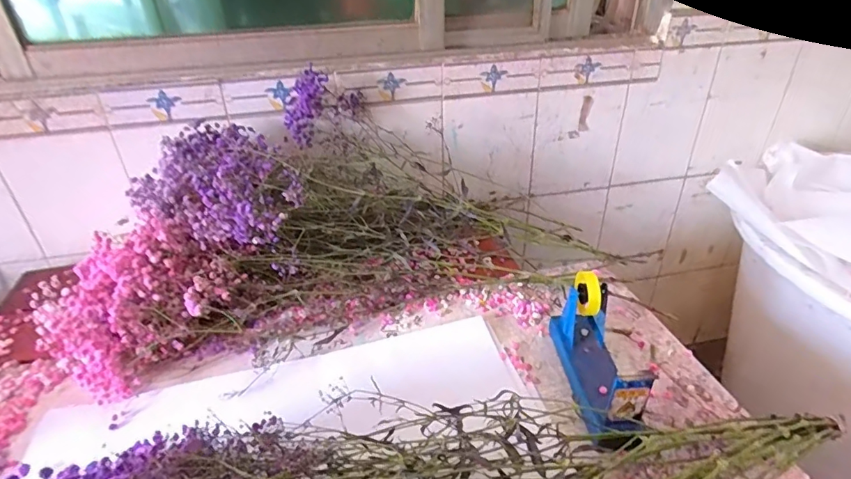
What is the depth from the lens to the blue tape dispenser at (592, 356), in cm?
61.5
